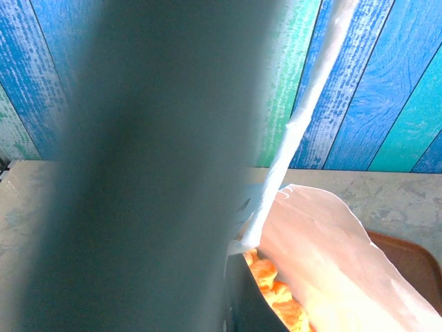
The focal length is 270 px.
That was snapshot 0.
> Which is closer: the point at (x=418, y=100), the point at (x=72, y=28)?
the point at (x=72, y=28)
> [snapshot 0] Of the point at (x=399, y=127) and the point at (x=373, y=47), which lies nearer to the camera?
the point at (x=373, y=47)
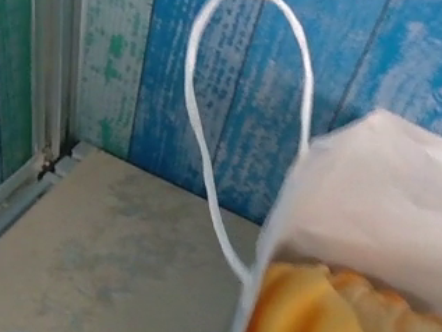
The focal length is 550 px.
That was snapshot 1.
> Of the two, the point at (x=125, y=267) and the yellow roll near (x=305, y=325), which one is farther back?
the point at (x=125, y=267)
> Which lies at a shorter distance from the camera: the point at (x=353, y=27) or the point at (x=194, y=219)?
the point at (x=353, y=27)
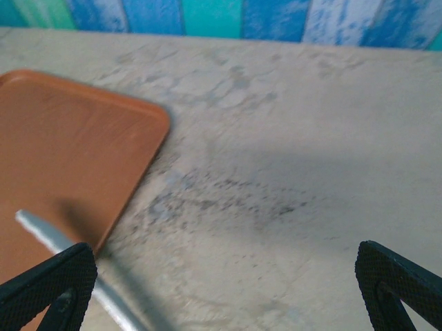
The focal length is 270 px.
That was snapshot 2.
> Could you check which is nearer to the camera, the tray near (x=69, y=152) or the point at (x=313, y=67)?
the tray near (x=69, y=152)
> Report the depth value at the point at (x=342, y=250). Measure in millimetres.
approx. 254 millimetres
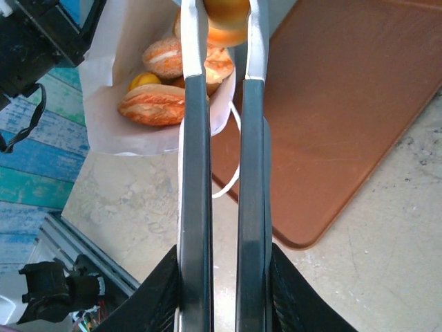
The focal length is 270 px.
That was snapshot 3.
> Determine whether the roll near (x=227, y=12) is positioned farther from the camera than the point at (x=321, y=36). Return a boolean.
false
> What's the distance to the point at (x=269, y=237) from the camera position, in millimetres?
approx. 80 millimetres
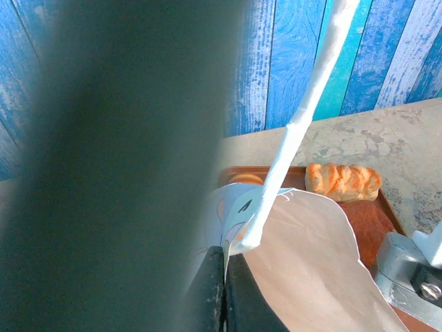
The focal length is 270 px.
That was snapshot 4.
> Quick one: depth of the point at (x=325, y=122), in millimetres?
approx. 600 millimetres
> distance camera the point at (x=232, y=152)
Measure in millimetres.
approx. 532 millimetres
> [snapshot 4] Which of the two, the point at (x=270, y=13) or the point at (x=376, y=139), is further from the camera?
the point at (x=376, y=139)
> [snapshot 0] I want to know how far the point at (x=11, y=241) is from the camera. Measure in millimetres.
approx. 395 millimetres
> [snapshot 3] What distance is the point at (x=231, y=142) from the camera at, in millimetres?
approx. 467 millimetres
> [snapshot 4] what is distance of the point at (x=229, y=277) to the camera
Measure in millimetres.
approx. 70 millimetres
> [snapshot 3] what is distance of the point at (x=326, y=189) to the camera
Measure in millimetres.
approx. 363 millimetres
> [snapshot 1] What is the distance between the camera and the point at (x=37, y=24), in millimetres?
approx. 514 millimetres
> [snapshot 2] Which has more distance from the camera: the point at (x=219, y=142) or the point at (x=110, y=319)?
the point at (x=219, y=142)
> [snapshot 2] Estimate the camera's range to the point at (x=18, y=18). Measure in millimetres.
approx. 464 millimetres
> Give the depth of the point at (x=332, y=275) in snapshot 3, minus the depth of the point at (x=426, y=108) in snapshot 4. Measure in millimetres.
-301 millimetres
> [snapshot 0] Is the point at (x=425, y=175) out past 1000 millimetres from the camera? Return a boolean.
false
